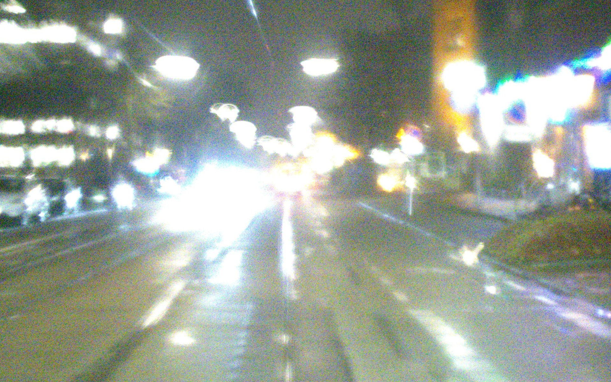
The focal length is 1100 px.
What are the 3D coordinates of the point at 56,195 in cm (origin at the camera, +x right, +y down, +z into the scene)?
(-957, 16, 4216)

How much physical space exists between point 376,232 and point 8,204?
43.7 feet

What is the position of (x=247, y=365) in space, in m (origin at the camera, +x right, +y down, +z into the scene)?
(-0.49, 1.45, 9.22)

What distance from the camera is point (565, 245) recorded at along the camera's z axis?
19241 mm

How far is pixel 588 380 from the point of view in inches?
345

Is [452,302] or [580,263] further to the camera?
[580,263]

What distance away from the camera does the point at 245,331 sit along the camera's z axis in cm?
1125

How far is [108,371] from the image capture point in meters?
9.12

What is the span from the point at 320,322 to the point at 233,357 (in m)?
2.70

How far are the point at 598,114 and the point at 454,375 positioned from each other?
12313 millimetres

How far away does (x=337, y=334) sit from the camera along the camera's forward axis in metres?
11.1

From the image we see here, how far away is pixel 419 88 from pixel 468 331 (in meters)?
29.2

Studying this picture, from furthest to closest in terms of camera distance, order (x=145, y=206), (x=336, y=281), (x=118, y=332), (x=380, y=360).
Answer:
(x=145, y=206)
(x=336, y=281)
(x=118, y=332)
(x=380, y=360)

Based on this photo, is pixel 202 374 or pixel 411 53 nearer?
pixel 202 374

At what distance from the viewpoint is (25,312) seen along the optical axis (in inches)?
500

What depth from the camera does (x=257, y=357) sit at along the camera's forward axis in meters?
9.70

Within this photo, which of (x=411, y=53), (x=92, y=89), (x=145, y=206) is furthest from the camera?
(x=145, y=206)

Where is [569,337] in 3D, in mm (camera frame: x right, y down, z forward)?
(2769, 1520, 11477)

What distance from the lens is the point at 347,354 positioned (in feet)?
32.5

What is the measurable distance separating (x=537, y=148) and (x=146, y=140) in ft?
171

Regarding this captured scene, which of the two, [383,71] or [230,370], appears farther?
[383,71]

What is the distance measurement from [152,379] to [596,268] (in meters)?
11.9

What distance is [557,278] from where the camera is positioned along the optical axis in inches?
729
